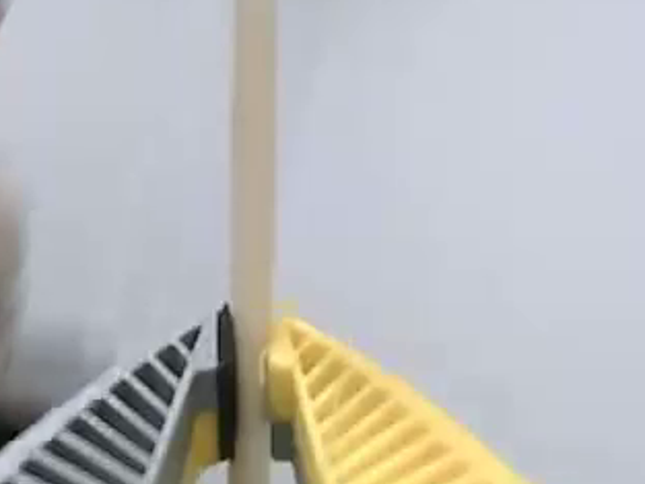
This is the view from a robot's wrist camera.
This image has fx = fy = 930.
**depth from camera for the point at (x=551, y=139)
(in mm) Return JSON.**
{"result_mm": 1018}

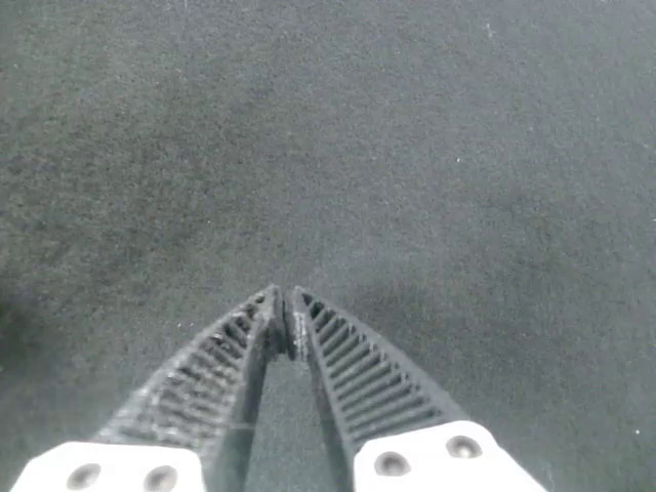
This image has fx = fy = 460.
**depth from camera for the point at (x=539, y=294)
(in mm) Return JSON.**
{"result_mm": 199}

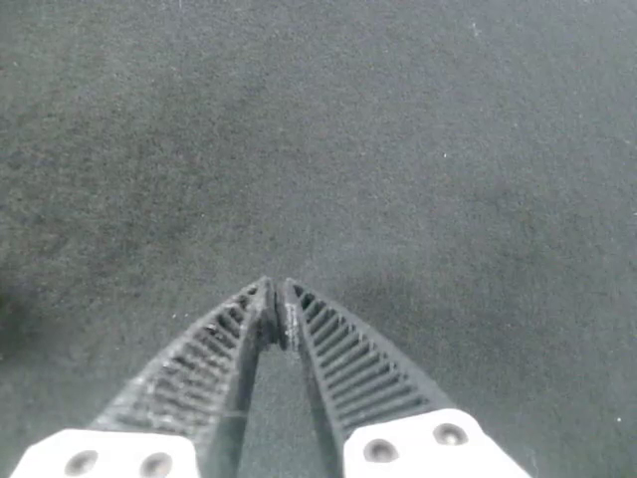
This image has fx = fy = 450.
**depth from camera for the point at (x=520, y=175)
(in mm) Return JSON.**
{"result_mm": 220}

